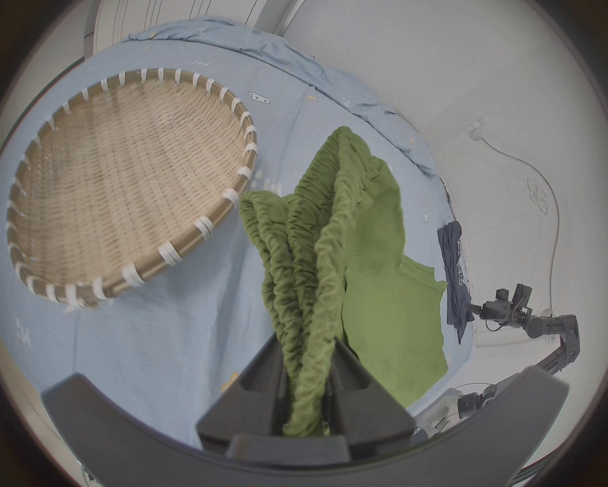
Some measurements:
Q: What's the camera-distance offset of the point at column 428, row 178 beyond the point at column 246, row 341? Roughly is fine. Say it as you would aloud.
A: fifty-eight centimetres
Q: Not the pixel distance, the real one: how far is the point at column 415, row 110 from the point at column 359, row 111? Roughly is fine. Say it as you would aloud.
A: one hundred thirty-three centimetres
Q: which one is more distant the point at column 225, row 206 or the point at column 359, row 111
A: the point at column 359, row 111
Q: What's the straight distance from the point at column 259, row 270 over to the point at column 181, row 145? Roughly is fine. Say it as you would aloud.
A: nineteen centimetres
